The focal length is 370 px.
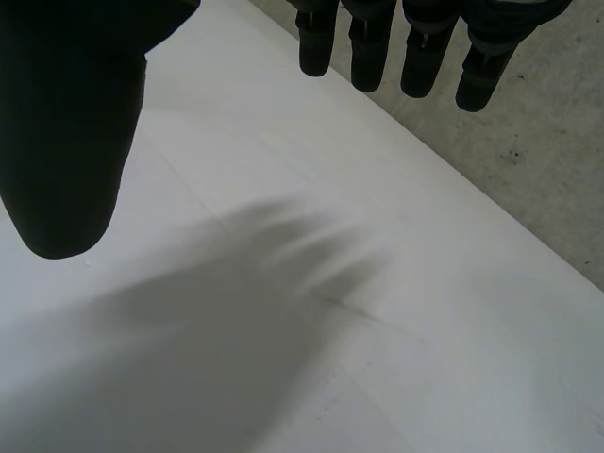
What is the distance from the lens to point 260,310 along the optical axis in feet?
0.612

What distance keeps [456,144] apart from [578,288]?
0.288 meters

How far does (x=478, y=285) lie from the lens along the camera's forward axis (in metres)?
0.340

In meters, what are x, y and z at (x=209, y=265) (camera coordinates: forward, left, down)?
(0.190, 0.046, 0.022)

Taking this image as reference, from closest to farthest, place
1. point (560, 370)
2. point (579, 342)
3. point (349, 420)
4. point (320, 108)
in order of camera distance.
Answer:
1. point (349, 420)
2. point (560, 370)
3. point (579, 342)
4. point (320, 108)

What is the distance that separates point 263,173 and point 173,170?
7.5 cm

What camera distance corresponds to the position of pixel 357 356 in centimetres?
19.8

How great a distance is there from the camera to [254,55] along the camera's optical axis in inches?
20.55

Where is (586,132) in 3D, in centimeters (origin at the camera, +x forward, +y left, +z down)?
(53.7, -42.0, -13.3)

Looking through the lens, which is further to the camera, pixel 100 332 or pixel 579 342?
pixel 579 342

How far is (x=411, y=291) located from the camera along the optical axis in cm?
27.4

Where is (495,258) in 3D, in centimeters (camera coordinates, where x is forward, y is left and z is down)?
(42.1, -22.4, 4.0)

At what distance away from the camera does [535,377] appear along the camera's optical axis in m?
0.275

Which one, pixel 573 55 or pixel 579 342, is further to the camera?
pixel 573 55

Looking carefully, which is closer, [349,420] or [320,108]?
[349,420]

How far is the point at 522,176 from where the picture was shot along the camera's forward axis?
23.49 inches

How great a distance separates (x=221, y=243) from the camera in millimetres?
206

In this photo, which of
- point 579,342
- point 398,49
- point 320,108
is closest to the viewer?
point 579,342

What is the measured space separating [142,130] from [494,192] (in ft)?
1.894

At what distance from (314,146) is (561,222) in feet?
1.475

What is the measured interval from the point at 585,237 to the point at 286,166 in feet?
1.702

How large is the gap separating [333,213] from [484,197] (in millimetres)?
423

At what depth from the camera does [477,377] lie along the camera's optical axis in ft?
0.785
